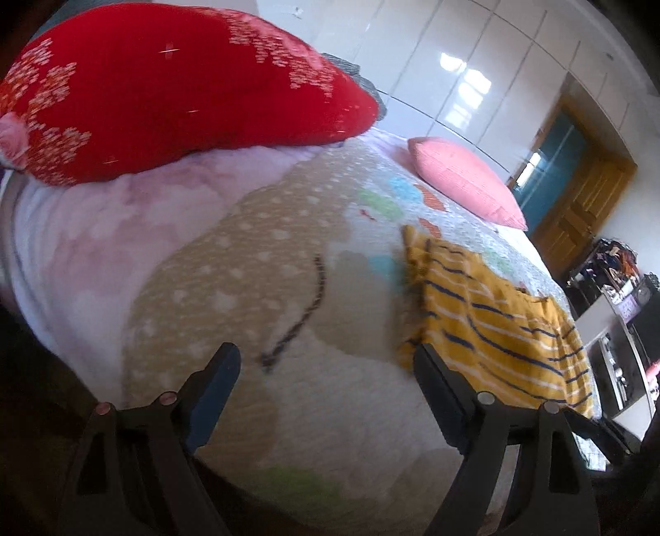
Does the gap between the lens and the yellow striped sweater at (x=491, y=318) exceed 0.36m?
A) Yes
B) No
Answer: B) No
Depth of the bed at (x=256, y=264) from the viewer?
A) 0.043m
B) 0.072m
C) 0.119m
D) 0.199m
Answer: D) 0.199m
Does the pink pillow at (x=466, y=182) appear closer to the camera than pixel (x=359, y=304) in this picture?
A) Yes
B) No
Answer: B) No
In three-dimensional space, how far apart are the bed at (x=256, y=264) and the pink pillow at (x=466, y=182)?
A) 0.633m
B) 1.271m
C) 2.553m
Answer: A) 0.633m
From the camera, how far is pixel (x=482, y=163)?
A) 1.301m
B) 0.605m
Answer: B) 0.605m
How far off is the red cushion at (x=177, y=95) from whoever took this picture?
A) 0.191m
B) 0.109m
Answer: A) 0.191m
